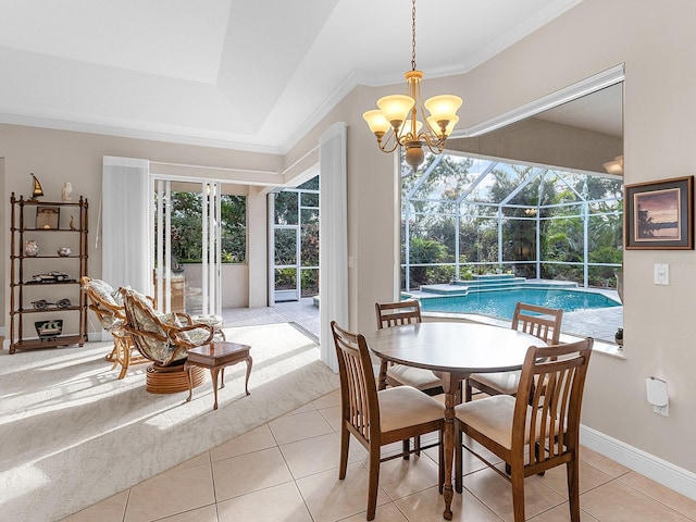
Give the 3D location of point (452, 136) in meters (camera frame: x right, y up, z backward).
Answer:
(1.09, 1.29, -3.90)

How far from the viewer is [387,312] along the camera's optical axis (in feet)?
12.0

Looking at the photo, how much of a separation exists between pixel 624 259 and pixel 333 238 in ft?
8.97

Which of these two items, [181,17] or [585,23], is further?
[181,17]

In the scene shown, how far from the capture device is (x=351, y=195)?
4.12 meters

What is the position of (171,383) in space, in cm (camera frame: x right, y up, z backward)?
(-170, -118, -362)

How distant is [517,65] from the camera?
320 centimetres

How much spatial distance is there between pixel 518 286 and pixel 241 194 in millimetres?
6914

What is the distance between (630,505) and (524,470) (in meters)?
0.84

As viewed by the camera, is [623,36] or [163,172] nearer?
[623,36]

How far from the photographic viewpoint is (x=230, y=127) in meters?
5.64

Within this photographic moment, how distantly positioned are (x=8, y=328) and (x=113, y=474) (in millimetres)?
4498

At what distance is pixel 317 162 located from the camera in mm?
5270

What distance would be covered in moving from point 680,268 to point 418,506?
199 centimetres

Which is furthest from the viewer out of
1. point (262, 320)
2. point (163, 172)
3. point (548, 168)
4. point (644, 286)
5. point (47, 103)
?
point (262, 320)

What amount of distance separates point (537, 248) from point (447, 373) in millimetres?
1898

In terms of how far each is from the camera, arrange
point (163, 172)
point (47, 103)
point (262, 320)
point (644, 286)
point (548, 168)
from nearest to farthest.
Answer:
1. point (644, 286)
2. point (548, 168)
3. point (47, 103)
4. point (163, 172)
5. point (262, 320)

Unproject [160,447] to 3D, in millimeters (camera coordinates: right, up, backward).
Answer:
(-1326, -1319, -2666)

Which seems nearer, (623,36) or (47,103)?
(623,36)

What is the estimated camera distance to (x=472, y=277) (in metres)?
4.03

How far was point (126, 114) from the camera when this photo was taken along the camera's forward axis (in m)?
5.12

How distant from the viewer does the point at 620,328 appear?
2521 millimetres

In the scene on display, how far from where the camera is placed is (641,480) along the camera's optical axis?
226 centimetres
